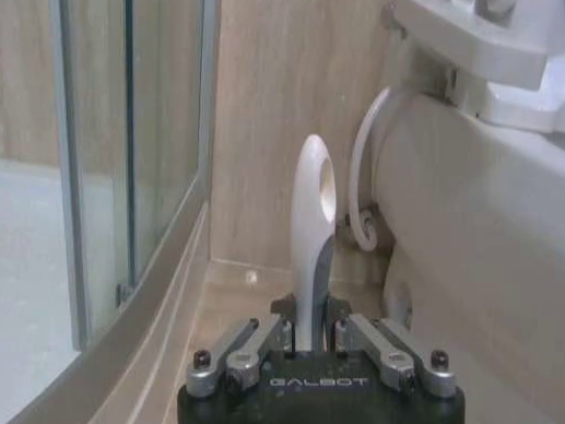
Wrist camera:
Between point (564, 422) and point (365, 186), the more distant from the lens is point (365, 186).
From the viewpoint, point (1, 84) is farther than point (439, 258) by approximately 27.1 cm.
The depth of point (421, 230) is 54.1 cm.
Behind point (467, 202), at a greater camera distance, sits point (33, 71), by 33.3 cm.
Between point (439, 258) and point (421, 230), the distance is 5.5 cm.
The real-world distance between point (467, 202) and point (365, 186) is approximately 34.1 cm.
